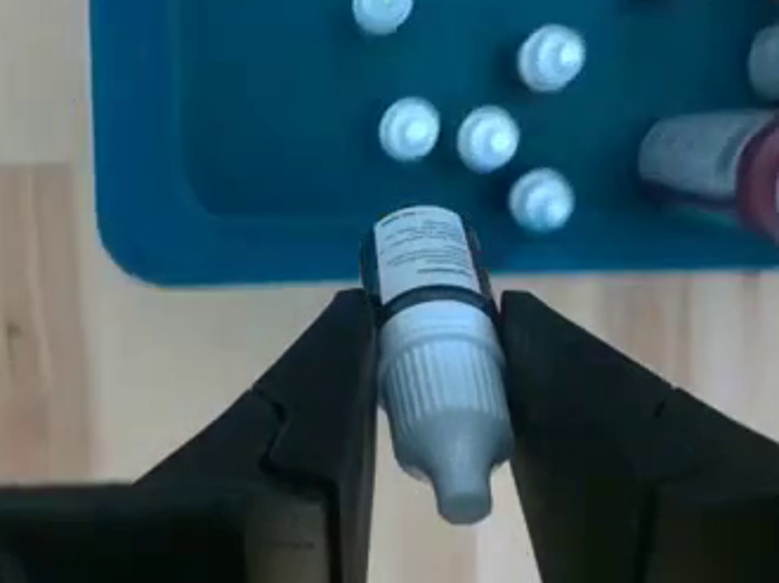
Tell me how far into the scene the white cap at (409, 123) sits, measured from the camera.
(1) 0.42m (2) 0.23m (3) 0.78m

2

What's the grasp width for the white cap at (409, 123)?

0.02m

